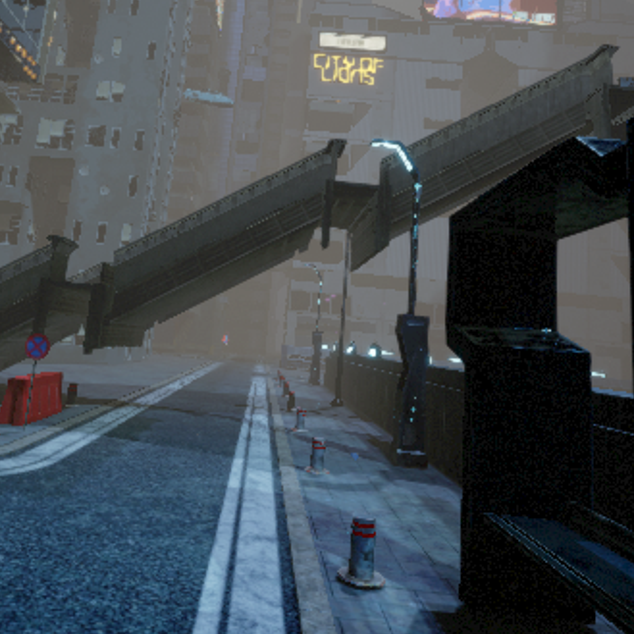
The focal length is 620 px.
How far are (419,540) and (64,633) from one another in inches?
188

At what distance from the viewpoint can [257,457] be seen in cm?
1245

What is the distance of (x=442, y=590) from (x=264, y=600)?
1.88 m

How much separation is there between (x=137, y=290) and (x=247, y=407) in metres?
7.35

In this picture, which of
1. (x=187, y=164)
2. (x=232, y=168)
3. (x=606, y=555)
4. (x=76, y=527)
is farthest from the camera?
(x=232, y=168)

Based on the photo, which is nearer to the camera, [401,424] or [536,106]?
[401,424]

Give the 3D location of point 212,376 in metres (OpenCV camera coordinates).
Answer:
(-5.86, 3.07, 34.37)

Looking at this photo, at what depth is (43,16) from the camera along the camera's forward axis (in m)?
23.9

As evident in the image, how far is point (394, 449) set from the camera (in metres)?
13.6

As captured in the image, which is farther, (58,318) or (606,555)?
(58,318)

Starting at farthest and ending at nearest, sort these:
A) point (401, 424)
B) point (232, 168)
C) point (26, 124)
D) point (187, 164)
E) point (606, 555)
point (232, 168) > point (187, 164) > point (26, 124) > point (401, 424) > point (606, 555)

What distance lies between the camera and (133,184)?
35673 millimetres

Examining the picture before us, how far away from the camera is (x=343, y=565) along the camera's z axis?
7071 millimetres

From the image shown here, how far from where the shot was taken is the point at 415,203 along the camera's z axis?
1401cm

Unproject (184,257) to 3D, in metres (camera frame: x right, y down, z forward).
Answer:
(-3.36, -1.54, 15.08)

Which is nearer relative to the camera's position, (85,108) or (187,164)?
(85,108)

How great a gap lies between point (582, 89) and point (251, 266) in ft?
33.0

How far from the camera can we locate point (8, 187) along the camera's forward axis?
34811 millimetres

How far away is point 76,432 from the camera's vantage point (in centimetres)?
1268

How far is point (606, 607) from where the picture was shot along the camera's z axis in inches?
167

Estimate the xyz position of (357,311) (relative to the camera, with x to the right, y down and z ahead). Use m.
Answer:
(4.76, -1.30, 81.18)

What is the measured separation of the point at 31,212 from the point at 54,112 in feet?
21.6

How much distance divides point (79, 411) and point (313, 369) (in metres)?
21.9
